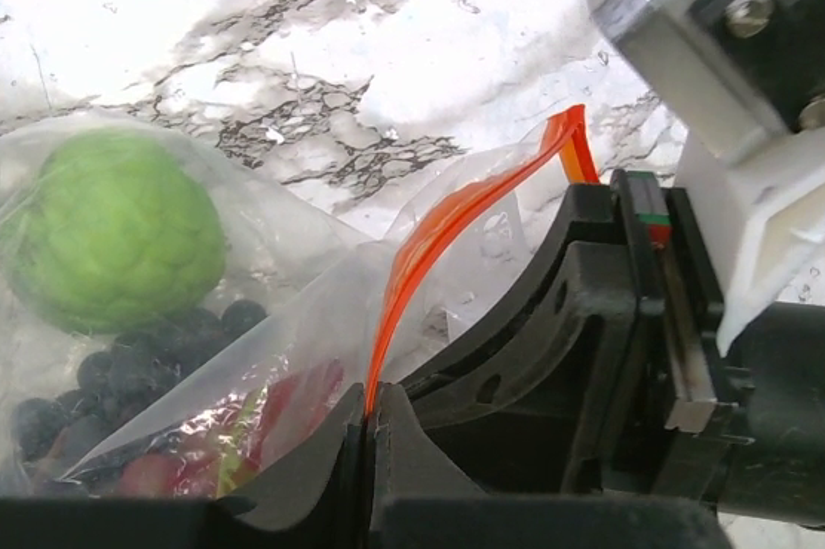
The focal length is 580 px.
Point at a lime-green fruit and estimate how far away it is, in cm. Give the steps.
Pixel: (110, 245)
Endpoints: (38, 314), (181, 171)
Apparent span = sqrt((181 - 38)^2 + (314 - 171)^2) = 202 px
True span: about 7.7 cm
Depth = focal length * true span / apparent span = 580 * 7.7 / 202 = 22.1 cm
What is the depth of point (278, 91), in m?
0.272
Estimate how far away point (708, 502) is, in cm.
13.5
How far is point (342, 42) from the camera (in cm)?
28.4
